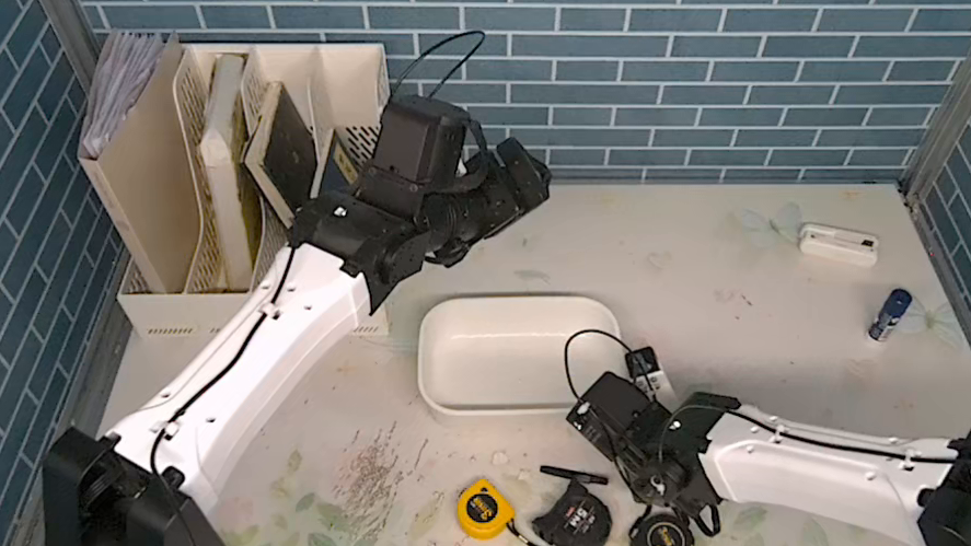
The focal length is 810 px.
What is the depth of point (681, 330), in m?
1.067
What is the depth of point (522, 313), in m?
1.010
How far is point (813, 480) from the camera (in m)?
0.548
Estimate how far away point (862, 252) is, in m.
1.136
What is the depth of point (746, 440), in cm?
59.8
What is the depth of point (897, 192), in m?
1.262
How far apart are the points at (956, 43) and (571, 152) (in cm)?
54.0
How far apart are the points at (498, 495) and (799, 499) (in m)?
0.415
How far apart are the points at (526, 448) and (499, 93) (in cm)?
49.4
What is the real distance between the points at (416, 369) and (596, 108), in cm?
47.2
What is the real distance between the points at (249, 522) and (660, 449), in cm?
50.4
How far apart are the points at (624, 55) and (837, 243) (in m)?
0.403
